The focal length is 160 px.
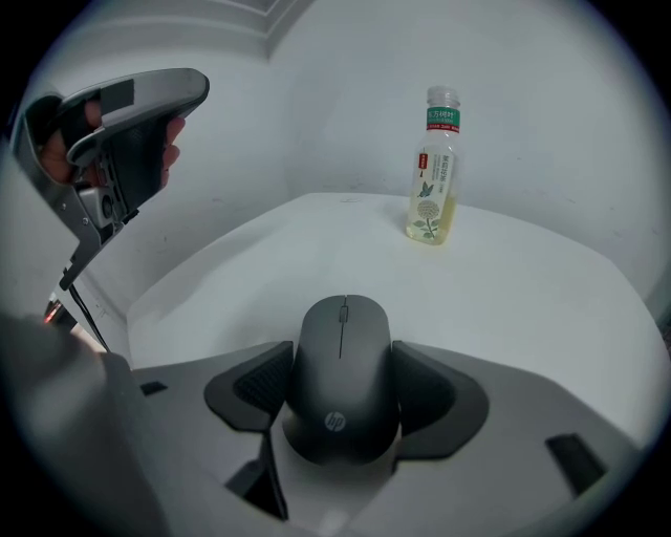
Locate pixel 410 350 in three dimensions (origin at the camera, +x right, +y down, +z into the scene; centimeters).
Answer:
(3.6, 4.3, 7.1)

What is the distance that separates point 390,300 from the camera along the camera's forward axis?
0.151 metres

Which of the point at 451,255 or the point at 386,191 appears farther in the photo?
the point at 386,191

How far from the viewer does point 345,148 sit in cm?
55.6

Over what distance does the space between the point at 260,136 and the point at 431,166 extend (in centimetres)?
75.3

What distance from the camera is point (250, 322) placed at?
0.136 m

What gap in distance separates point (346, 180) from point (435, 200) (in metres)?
0.545

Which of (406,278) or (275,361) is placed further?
(406,278)

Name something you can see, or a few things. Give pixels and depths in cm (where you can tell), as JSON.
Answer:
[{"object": "small clear drink bottle", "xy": [432, 169]}, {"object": "white table", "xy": [524, 305]}, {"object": "black computer mouse", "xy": [343, 361], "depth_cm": 7.5}]

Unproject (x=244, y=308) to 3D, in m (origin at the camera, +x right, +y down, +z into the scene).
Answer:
(-0.099, 0.046, 0.150)

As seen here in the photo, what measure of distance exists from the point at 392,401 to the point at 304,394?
48 mm

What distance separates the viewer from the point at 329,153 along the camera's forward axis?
59.3 centimetres

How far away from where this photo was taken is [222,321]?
0.446 ft

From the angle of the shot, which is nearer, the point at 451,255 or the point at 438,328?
the point at 438,328

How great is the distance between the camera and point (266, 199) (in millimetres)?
691

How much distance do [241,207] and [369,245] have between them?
0.612 metres

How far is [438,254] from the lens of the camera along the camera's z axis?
0.679 feet

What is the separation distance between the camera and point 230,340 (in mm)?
120
